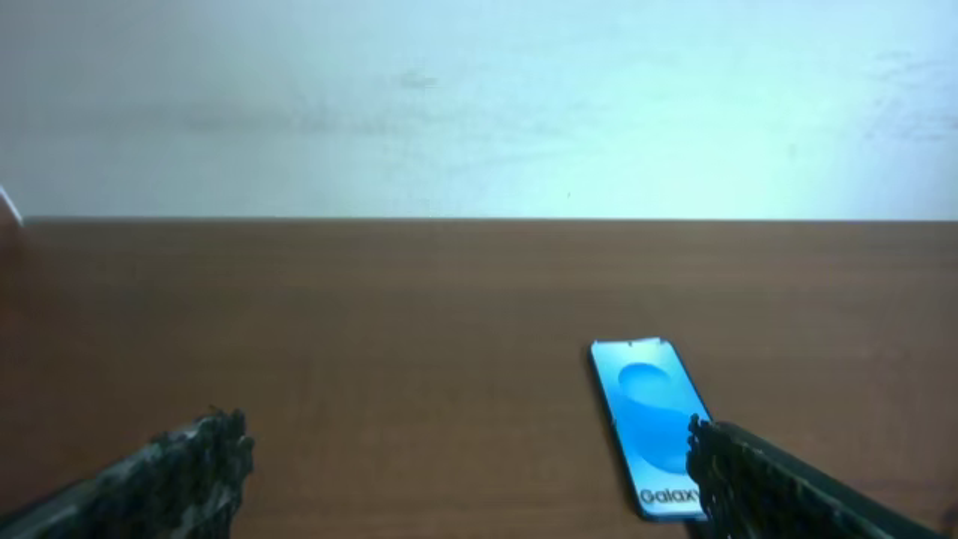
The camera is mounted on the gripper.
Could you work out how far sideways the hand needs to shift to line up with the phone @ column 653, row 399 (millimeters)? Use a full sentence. Lining my fingers up with the phone @ column 653, row 399 takes a sideways move of 135 millimeters right.
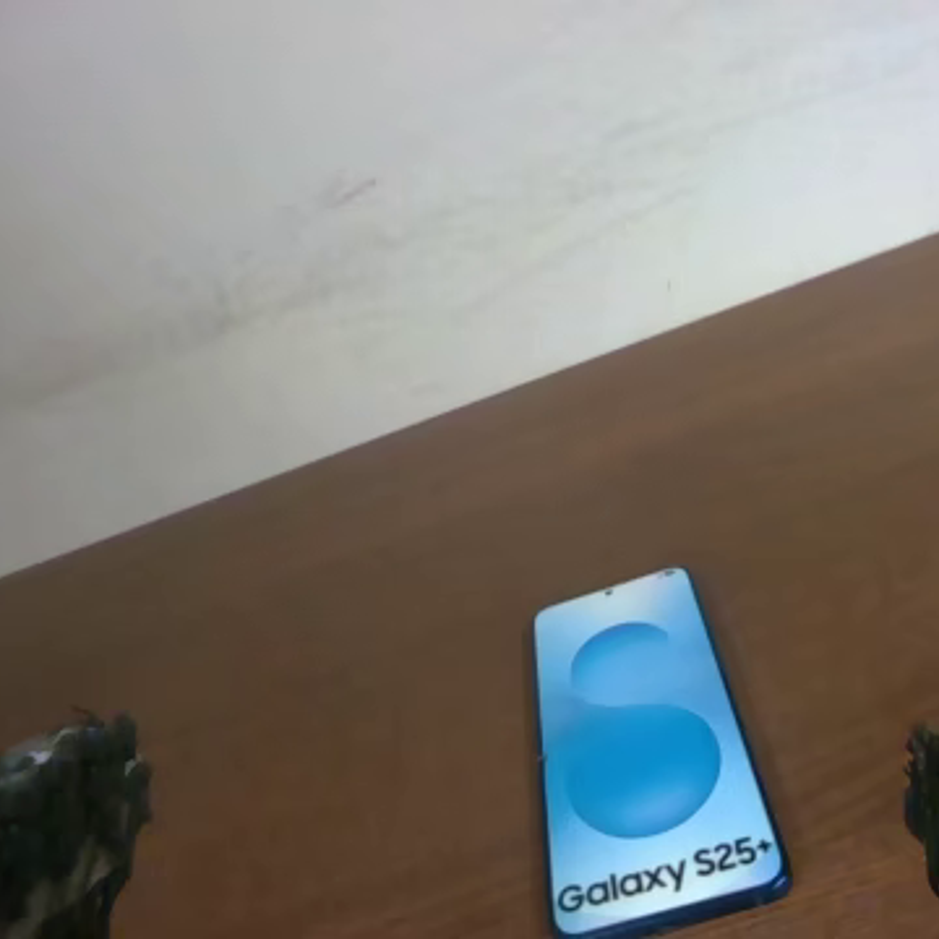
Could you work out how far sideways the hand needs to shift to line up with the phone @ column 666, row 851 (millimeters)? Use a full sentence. Lining my fingers up with the phone @ column 666, row 851 takes a sideways move of 39 millimeters right.
